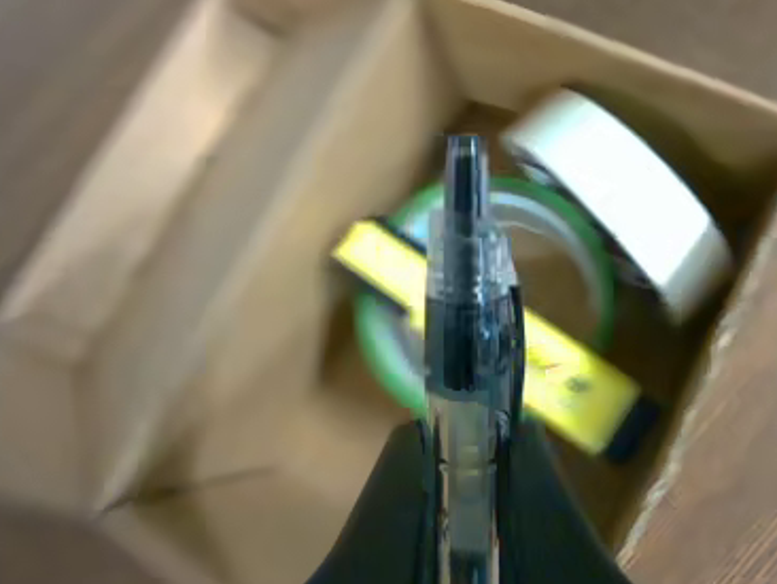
In this picture, how far from the camera is the white tape roll located at (574, 147)? Roughly is fine. Around 22 cm
Tell me the actual length of the white tape roll located at (574, 147). Roughly is fine. Around 8 cm
How wide is the white tape roll located at (574, 147), for grasping purposes? Roughly is fine. Around 3 cm
Compute the depth of the yellow marker in camera coordinates. Roughly is fine. Around 22 cm
